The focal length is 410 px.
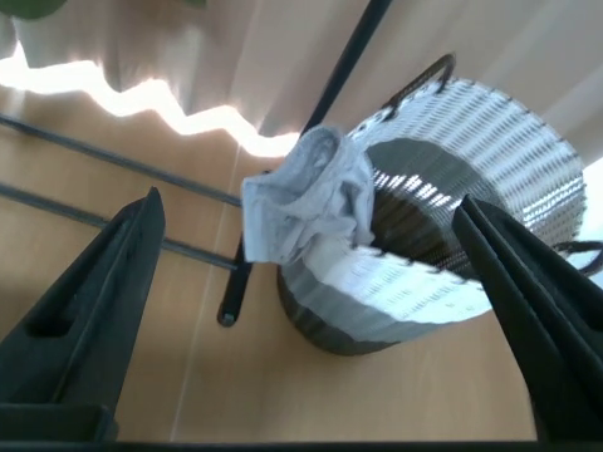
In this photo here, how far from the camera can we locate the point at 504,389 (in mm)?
950

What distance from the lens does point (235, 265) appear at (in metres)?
0.839

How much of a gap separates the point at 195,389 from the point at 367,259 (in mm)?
437

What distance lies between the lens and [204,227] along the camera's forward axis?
0.852 m

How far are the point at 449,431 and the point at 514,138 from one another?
23.62 inches

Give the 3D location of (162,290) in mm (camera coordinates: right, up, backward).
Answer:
(-266, -124, -767)

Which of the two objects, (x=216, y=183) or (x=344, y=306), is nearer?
(x=344, y=306)

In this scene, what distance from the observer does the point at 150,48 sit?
2.709ft

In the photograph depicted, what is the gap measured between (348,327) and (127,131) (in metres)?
0.622

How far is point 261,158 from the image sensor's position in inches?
38.19

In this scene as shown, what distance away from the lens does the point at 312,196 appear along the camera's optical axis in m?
0.415

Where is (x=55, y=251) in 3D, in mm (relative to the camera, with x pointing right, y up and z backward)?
(-453, -47, -726)

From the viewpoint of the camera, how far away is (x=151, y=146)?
34.58 inches

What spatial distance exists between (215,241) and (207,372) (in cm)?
26.2

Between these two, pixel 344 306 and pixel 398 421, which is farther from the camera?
pixel 398 421

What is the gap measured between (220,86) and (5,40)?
0.460 metres

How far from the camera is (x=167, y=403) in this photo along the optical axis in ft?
2.241

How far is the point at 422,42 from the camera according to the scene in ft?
2.482

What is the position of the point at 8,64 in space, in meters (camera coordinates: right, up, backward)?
(-0.624, 0.344, -0.826)

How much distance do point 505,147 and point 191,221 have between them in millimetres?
617

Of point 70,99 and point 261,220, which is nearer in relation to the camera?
point 261,220
